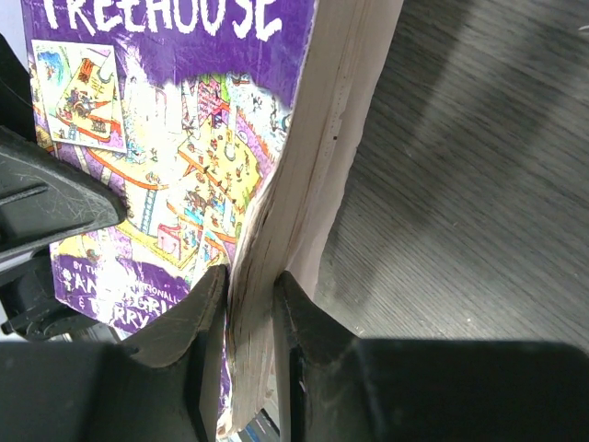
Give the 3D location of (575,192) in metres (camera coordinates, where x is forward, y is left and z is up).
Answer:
(0.109, -0.072, 0.007)

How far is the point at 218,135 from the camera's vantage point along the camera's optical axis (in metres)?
0.127

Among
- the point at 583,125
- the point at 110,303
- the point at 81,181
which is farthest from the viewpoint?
the point at 110,303

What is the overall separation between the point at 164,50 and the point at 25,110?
0.092 meters

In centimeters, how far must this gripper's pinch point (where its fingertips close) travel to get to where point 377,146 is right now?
6.7

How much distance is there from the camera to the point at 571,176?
0.357ft

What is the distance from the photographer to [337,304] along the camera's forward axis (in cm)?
20.7

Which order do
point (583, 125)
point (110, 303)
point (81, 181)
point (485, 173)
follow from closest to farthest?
point (583, 125)
point (485, 173)
point (81, 181)
point (110, 303)

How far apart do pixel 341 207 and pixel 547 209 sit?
3.10 inches

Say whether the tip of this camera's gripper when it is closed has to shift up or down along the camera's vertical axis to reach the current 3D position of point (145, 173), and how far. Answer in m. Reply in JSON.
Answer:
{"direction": "up", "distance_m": 0.038}

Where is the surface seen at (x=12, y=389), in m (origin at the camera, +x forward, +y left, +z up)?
(0.029, 0.022, -0.013)

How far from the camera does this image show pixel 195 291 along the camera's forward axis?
0.113 metres

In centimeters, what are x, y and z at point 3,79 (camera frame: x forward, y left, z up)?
(17.1, 13.4, 6.5)

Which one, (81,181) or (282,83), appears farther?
(81,181)

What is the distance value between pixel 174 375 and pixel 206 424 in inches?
1.91

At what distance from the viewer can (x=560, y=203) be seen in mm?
113

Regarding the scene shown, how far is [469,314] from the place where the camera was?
14.9 centimetres

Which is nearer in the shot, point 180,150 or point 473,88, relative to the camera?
point 473,88

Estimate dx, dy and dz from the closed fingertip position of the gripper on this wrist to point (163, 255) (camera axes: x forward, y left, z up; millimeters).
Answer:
(14, 38, 5)

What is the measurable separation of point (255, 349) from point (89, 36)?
0.125 m

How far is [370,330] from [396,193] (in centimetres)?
7.6

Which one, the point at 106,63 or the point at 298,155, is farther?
the point at 106,63

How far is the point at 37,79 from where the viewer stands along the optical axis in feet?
0.487

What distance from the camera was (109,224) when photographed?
16.0cm

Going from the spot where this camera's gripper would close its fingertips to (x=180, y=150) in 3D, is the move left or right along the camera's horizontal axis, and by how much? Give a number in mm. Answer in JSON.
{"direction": "left", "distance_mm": 23}

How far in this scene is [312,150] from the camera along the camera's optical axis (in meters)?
0.118

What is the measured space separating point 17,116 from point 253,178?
128 mm
